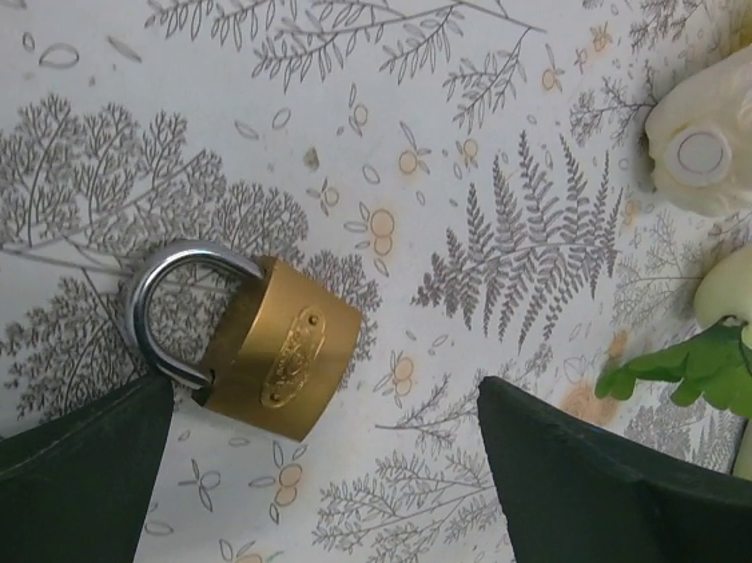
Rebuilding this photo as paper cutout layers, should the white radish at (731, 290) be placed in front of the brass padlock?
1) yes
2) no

2

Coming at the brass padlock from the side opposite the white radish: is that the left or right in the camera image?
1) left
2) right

1

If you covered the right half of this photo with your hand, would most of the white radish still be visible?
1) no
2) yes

1

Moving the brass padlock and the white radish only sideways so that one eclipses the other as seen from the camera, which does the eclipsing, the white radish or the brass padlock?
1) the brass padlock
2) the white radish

1

